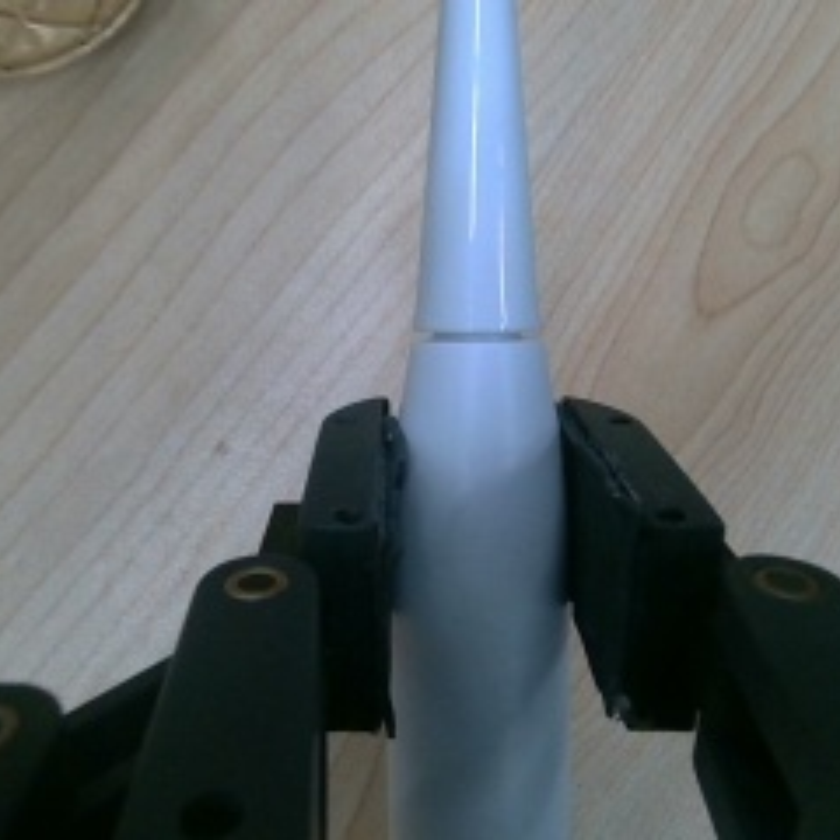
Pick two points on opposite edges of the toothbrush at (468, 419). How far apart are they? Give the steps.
Physical size ~ 1.8 cm
Edges: (404, 419), (554, 419)
Size in the image = 554 - 404 = 150 px
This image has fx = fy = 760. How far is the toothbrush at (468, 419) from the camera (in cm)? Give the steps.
Distance from the camera = focal length * physical size / size in the image = 760 * 1.8 / 150 = 9.1 cm
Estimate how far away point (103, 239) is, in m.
0.154
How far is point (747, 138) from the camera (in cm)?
16.3
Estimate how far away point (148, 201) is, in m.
0.155
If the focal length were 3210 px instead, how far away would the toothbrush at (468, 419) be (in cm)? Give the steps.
Distance from the camera = focal length * physical size / size in the image = 3210 * 1.8 / 150 = 38.5 cm
